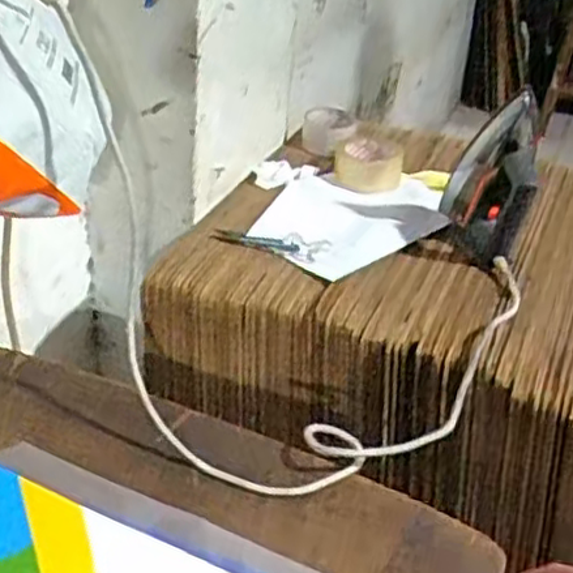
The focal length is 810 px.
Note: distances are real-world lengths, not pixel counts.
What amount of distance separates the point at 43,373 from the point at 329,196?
1.577 ft

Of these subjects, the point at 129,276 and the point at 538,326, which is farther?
the point at 129,276

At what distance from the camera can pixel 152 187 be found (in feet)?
3.52

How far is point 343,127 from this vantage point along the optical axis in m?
1.29

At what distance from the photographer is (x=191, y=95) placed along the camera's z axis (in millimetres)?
987

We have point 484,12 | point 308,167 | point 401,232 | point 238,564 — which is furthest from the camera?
point 484,12

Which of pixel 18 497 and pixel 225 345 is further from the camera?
pixel 225 345

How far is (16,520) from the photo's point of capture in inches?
28.35

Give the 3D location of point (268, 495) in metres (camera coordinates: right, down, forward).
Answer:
(-0.017, 0.196, 0.764)

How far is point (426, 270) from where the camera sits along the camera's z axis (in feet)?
3.37

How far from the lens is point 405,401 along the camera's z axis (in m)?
0.94

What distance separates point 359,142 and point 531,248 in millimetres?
308

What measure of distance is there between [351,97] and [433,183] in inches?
52.60

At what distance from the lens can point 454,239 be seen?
1.06 meters

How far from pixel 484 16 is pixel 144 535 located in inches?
96.75

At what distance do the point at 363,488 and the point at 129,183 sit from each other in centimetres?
52.7

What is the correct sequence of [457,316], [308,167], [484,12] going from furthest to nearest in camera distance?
[484,12]
[308,167]
[457,316]

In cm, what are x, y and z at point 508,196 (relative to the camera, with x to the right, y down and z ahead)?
(27.2, -11.0, 99.6)

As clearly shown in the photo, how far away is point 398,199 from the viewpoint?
117.6 cm

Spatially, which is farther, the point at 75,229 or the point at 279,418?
the point at 75,229

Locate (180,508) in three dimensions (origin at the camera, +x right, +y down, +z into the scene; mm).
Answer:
(-97, 203, 744)

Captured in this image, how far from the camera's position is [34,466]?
0.78 meters

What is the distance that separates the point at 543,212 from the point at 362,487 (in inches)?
22.00
